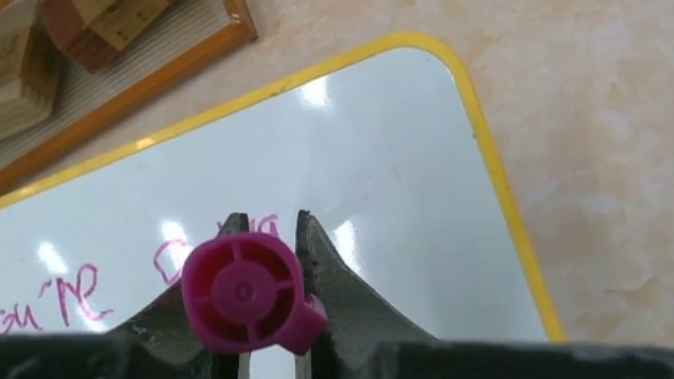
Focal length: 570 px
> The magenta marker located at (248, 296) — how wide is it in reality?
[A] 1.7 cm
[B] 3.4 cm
[A]
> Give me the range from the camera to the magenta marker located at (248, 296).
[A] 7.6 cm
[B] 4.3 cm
[A]
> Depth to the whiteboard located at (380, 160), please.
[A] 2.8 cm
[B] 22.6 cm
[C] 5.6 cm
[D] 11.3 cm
[B]
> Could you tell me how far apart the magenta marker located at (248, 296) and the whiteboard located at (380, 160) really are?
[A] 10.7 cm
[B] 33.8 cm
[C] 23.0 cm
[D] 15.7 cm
[D]
